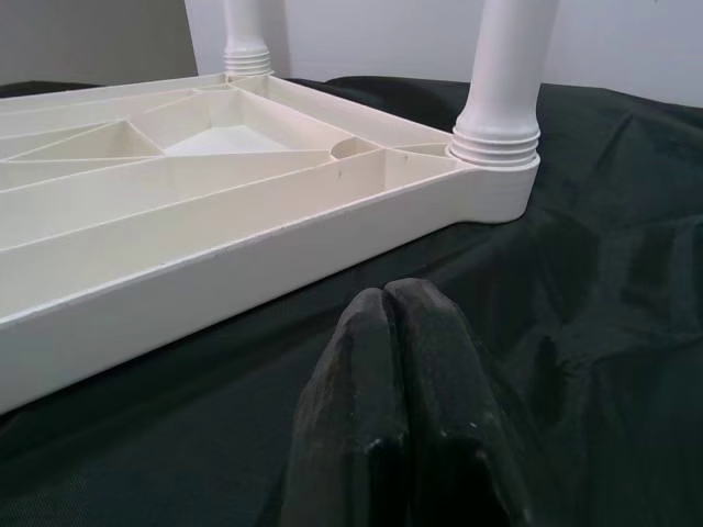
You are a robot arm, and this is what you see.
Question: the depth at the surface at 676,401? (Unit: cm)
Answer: 16.9 cm

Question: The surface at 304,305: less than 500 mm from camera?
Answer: yes

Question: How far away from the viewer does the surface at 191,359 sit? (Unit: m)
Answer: 0.182 m

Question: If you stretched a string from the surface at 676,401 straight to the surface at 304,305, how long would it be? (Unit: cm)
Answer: 15.7 cm

